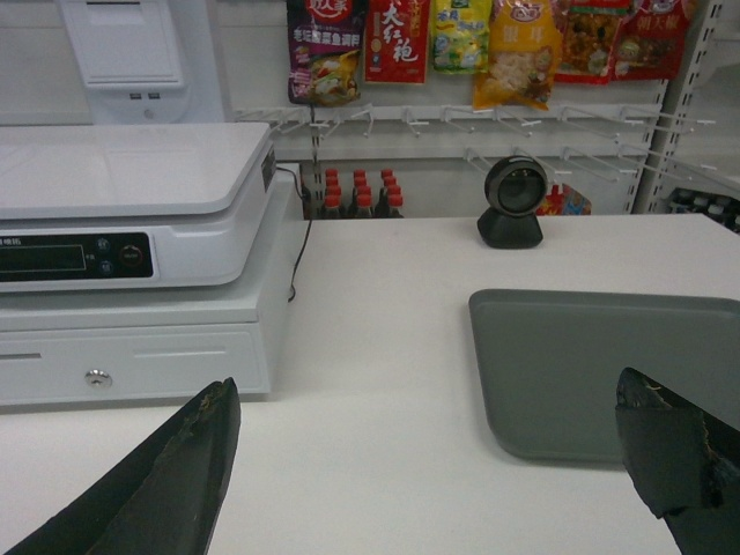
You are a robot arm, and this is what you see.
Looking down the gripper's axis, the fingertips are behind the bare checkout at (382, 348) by 12.6in.
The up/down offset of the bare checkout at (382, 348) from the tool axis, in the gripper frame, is 9.6in down.
